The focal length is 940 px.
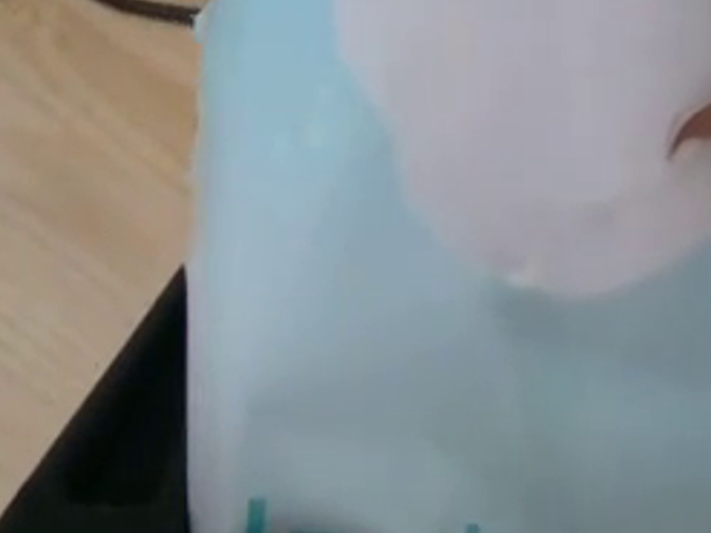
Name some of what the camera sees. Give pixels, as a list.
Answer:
- pack (594, 174)

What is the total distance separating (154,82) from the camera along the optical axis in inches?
12.60

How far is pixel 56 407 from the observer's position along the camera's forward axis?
0.249m

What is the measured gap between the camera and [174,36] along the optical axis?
334mm

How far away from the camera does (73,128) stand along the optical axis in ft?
1.010

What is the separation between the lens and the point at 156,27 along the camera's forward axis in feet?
1.102

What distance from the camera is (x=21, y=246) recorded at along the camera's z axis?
0.280 m

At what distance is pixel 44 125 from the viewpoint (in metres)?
0.309
